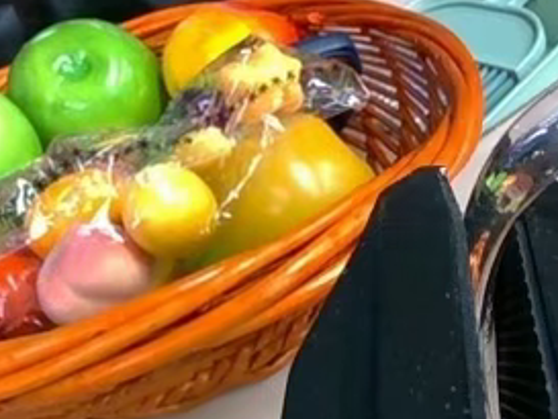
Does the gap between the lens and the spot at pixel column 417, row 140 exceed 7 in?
Yes
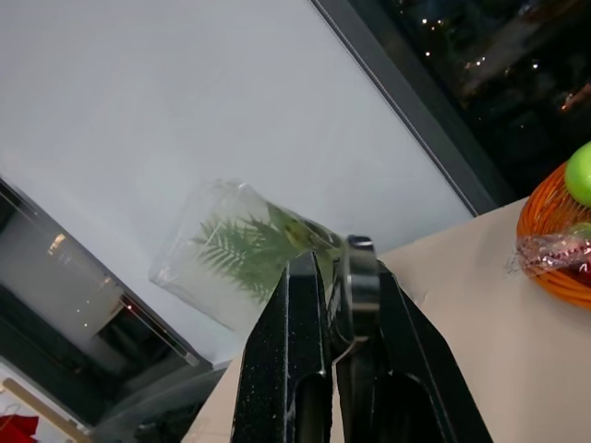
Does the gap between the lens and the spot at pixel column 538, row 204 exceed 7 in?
Yes
